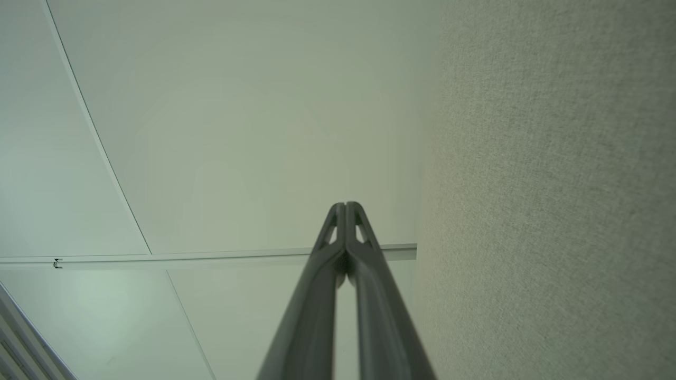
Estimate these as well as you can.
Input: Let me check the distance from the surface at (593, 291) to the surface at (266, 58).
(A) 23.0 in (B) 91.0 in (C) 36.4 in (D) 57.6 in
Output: A
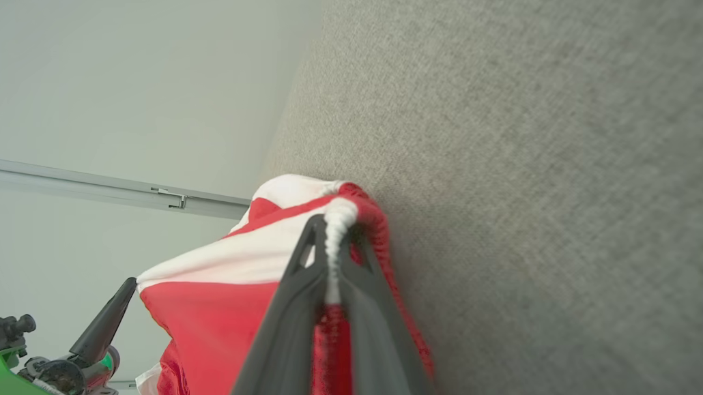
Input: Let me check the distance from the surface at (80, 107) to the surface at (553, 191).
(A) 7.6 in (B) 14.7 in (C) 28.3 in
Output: C
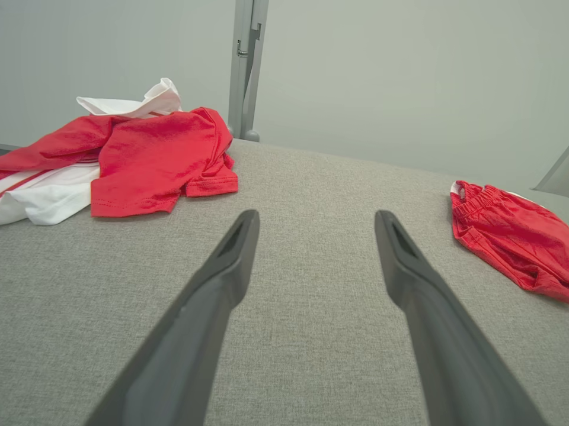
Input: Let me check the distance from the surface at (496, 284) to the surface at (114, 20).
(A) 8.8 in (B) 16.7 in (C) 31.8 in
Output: C
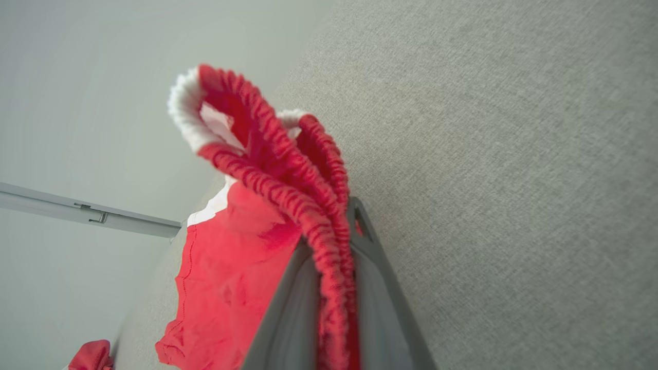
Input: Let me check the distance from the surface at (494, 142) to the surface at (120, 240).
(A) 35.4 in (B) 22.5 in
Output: A
